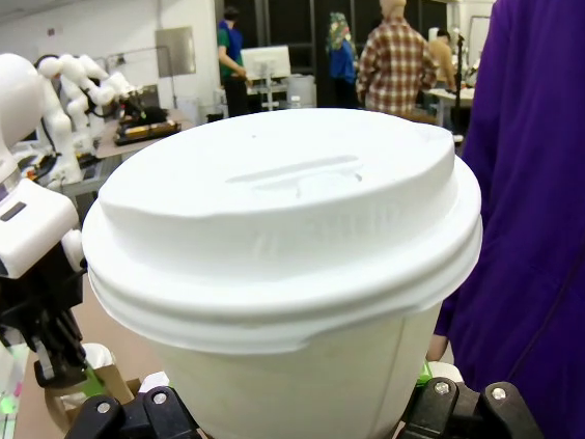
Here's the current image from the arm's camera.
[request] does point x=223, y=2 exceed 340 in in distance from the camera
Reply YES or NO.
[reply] NO
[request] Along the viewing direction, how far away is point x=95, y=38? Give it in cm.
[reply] 515.1 cm
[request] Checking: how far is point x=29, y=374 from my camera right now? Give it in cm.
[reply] 53.7 cm
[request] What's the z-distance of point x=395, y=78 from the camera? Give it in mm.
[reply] 2292 mm
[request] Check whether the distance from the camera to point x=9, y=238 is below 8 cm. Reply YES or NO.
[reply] NO
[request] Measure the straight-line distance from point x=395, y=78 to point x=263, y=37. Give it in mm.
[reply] 4656 mm
